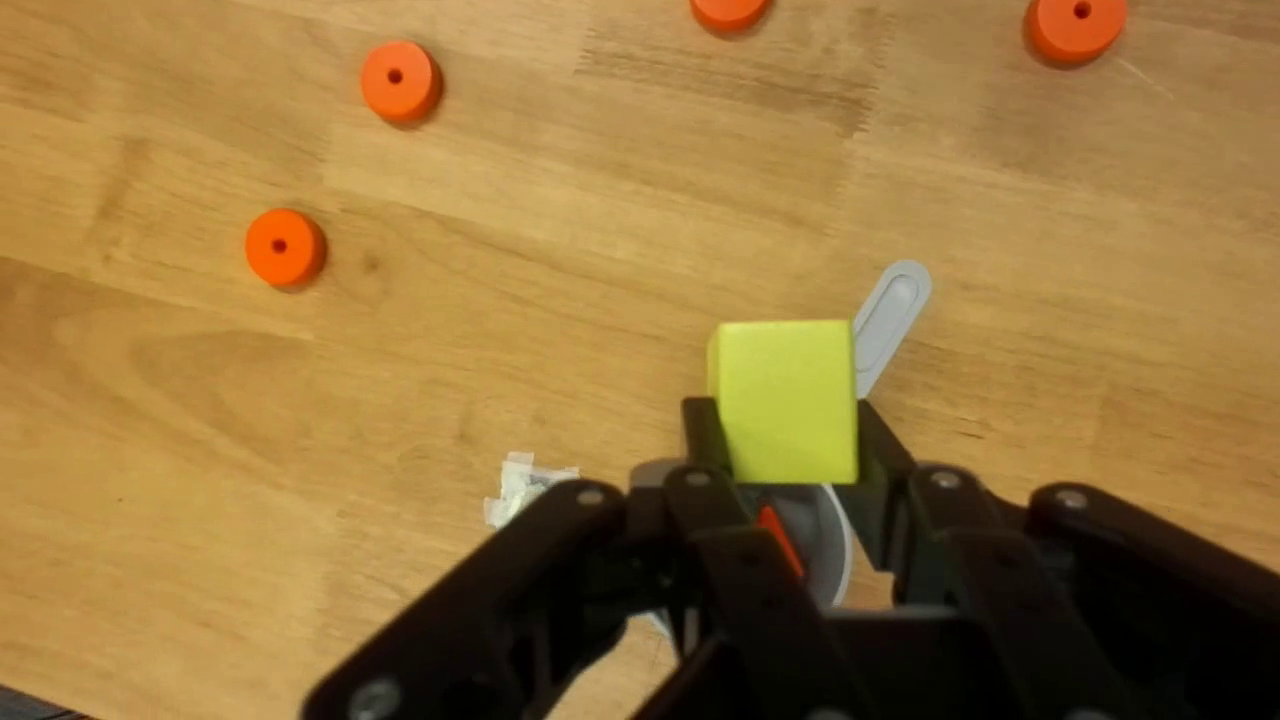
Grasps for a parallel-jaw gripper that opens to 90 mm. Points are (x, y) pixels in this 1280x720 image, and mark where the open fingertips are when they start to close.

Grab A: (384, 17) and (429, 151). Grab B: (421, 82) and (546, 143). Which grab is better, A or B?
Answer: A

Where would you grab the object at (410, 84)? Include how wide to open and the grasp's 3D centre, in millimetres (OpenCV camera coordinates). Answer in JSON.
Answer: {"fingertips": [[367, 138], [442, 36]], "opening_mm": 60, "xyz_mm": [-113, -131, 349]}

